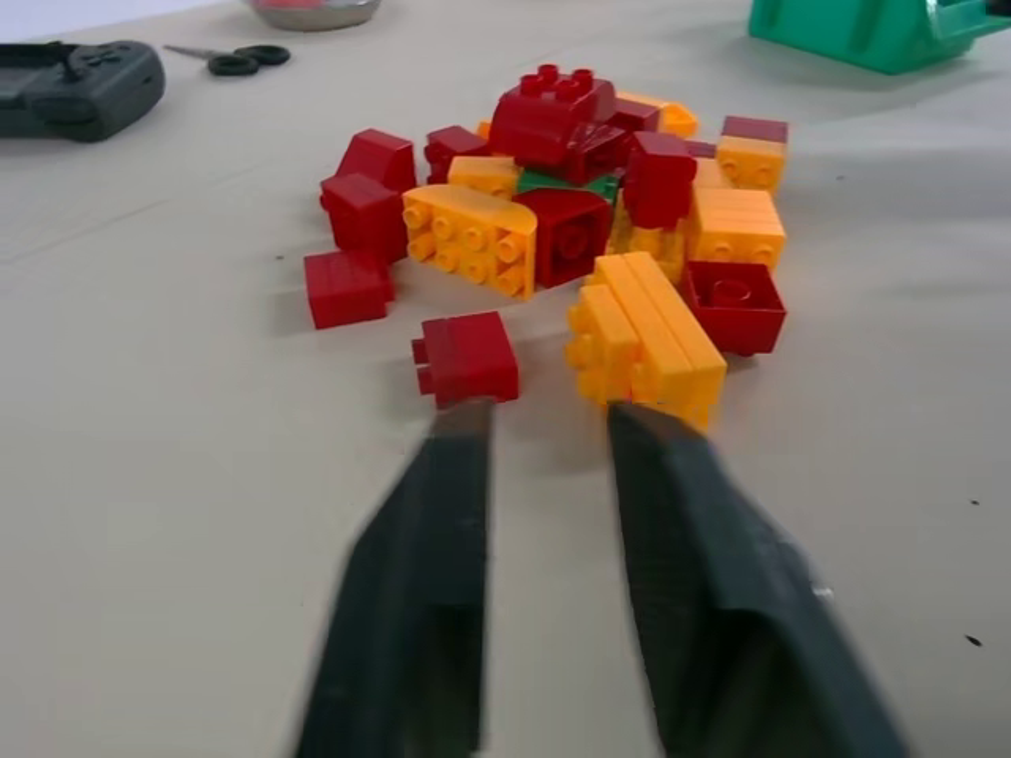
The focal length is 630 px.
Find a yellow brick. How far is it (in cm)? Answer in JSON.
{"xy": [476, 236], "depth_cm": 24.2}
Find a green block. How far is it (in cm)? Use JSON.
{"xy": [879, 35], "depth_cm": 45.2}
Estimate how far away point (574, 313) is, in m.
0.214
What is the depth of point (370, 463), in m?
0.193
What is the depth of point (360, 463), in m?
0.193
